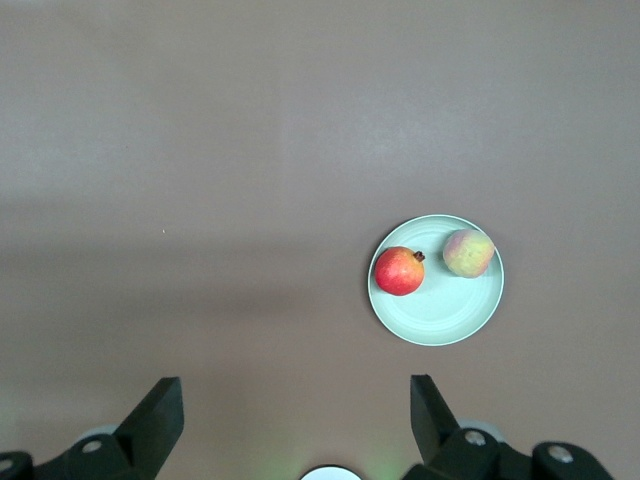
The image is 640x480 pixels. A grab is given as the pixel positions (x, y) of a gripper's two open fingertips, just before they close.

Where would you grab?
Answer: [[371, 270], [426, 270]]

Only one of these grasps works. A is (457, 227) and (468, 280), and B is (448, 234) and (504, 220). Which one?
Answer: A

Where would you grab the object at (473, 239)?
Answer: [[451, 276], [481, 227]]

